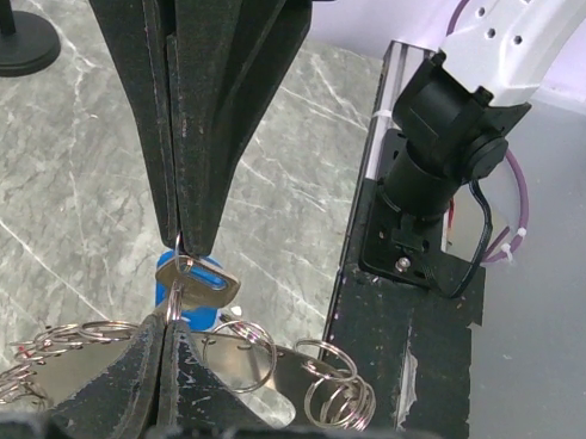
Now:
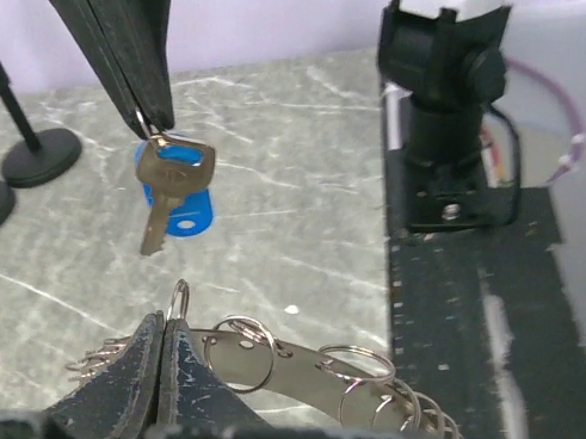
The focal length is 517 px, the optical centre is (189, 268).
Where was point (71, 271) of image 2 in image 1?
[20, 192]
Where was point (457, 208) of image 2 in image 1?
[409, 263]
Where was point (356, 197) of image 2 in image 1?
[323, 215]
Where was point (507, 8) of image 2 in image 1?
[528, 106]
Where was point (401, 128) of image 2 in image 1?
[381, 159]
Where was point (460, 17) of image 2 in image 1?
[492, 102]
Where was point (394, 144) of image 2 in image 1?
[370, 173]
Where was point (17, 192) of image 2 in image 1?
out of view
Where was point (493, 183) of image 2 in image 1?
[443, 246]
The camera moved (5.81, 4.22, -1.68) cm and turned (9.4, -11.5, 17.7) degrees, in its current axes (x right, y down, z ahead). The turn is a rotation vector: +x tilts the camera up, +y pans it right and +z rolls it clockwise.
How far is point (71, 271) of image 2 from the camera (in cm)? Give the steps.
In image 1: (20, 192)
Lens distortion: small
Corrected for the turn = (20, 192) rotated by (-9.4, 11.5, -17.7) degrees = (127, 315)
Shift in x = 127 - 71 = 56 px
Pixels from centre = 127 - 189 = -62 px
Depth = (focal length · move right - pixels from centre · move ahead) / shift = (517 · 5.81 - (-62) · (-1.68)) / 56 = (3003.77 - 104.16) / 56 = 2899.61 / 56 = 51.8 cm
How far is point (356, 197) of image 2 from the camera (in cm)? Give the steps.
In image 1: (323, 215)
Lens distortion: small
Corrected for the turn = (323, 215) rotated by (-9.4, 11.5, -17.7) degrees = (427, 241)
Shift in x = 427 - 356 = 71 px
Pixels from centre = 427 - 189 = 238 px
Depth = (focal length · move right - pixels from centre · move ahead) / shift = (517 · 5.81 - 238 · (-1.68)) / 71 = (3003.77 - (-399.84)) / 71 = 3403.61 / 71 = 47.9 cm
